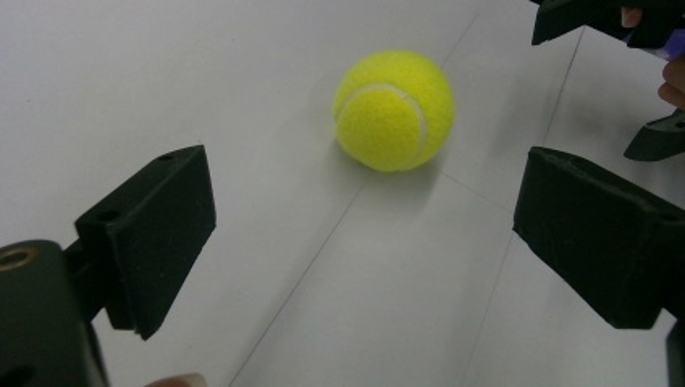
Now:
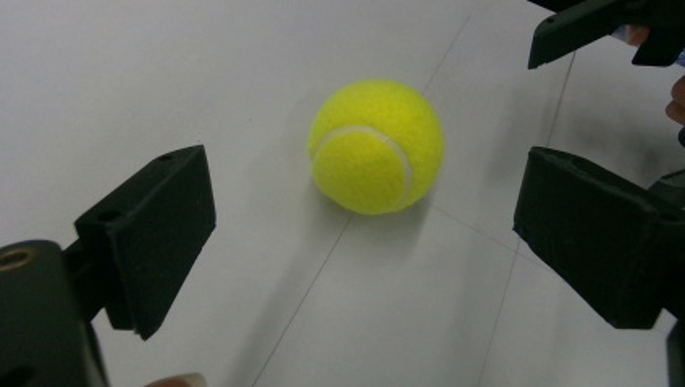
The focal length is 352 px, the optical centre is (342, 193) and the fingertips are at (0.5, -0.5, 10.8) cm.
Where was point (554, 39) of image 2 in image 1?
[556, 16]
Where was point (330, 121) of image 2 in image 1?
[355, 81]
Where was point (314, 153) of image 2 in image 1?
[339, 112]
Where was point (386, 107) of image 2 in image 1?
[406, 68]
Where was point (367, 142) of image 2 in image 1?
[388, 97]
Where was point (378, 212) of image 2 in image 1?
[394, 168]
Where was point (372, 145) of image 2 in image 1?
[392, 100]
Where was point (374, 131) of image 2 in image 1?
[394, 88]
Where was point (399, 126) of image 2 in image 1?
[417, 85]
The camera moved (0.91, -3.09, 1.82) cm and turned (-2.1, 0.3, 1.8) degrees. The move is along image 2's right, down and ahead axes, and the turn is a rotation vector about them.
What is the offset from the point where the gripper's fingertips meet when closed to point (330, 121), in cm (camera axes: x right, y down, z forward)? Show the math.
Match in image 1: (355, 81)
Lens distortion: small
Corrected for the turn = (355, 81) rotated by (2.1, -0.3, -1.8) degrees = (350, 66)
Disparity in y = 66 - 121 = -55 px
Pixels from centre = 66 - 193 = -127 px
Depth = (focal length * move down - pixels from centre * move ahead) / disparity = (352 * (-3.09) - (-127) * 1.82) / (-55) = (-1087.68 - (-231.14)) / (-55) = -856.54 / (-55) = 15.6 cm
Right of the camera = (x - centre x) * depth / focal length = (330 - 342) * 15.6 / 352 = -0.5 cm
Down from the camera = (y - centre y) * depth / focal length = (121 - 193) * 15.6 / 352 = -3.2 cm
From the fingertips = (right, down, depth) - fingertips = (-0.5, -3.2, 15.6) - (0.5, -0.5, 10.8) = (-1.0, -2.7, 4.8) cm
Is that point where the fingertips would close? no
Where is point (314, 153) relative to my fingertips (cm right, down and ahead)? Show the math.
Match in image 1: (339, 112)
Lens distortion: small
Corrected for the turn = (339, 112) rotated by (2.1, -0.3, -1.8) degrees = (334, 98)
Disparity in y = 98 - 153 = -55 px
Pixels from centre = 98 - 193 = -95 px
Depth = (focal length * move down - pixels from centre * move ahead) / disparity = (352 * (-3.09) - (-95) * 1.82) / (-55) = (-1087.68 - (-172.9)) / (-55) = -914.78 / (-55) = 16.6 cm
Right of the camera = (x - centre x) * depth / focal length = (314 - 342) * 16.6 / 352 = -1.3 cm
Down from the camera = (y - centre y) * depth / focal length = (153 - 193) * 16.6 / 352 = -1.9 cm
From the fingertips = (right, down, depth) - fingertips = (-1.3, -1.9, 16.6) - (0.5, -0.5, 10.8) = (-1.8, -1.4, 5.8) cm
Is that point where the fingertips would close? no
